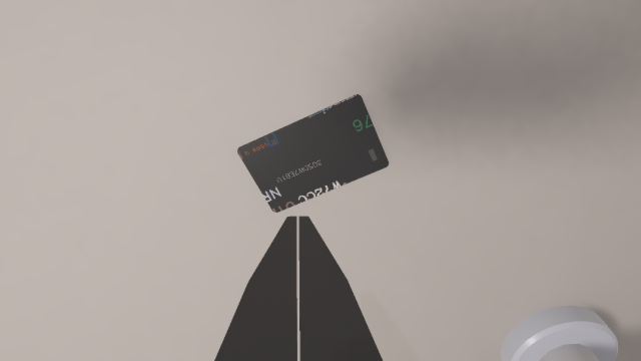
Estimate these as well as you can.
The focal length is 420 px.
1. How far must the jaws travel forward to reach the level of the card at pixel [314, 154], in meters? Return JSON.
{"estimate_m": 0.106}
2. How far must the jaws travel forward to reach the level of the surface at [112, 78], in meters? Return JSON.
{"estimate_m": 0.108}
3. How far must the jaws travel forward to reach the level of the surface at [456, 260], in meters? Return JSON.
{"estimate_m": 0.104}
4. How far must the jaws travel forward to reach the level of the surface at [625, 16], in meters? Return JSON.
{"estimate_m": 0.107}
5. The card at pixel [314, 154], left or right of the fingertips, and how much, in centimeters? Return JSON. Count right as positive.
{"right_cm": 1.1}
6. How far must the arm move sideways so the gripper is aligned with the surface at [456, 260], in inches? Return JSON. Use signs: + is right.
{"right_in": 4.6}
